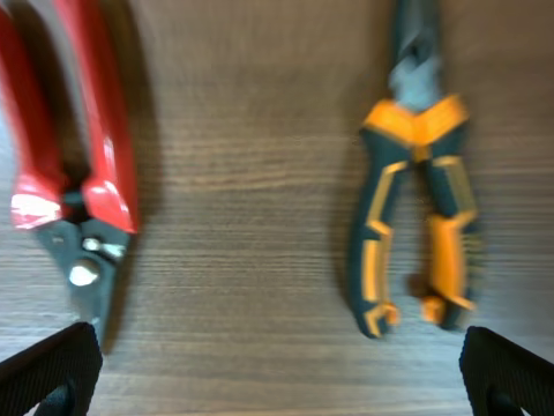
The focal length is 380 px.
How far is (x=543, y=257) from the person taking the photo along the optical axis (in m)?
0.176

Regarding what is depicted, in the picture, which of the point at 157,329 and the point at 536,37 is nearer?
the point at 536,37

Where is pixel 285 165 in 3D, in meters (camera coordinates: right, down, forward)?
(0.004, -0.018, 0.164)

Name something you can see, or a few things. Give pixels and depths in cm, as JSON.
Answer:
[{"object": "red pruning shears", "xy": [113, 150], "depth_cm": 14.8}]

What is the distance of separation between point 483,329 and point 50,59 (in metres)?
0.180

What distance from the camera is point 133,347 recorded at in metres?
0.186

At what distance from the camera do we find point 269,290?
179 millimetres

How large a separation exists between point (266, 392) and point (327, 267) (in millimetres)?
75

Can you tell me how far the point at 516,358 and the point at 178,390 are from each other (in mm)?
166

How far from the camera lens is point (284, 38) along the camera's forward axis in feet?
0.498

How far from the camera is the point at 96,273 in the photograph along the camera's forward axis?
0.164 meters

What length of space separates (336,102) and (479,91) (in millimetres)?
61

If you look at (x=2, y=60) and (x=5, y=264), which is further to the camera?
(x=5, y=264)

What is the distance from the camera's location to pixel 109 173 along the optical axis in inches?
5.89

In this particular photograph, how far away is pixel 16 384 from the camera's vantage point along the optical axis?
0.220 ft

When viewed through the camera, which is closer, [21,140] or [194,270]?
[21,140]

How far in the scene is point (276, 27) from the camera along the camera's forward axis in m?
0.151

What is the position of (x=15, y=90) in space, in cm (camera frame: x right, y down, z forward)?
(-10.0, -4.5, 14.3)
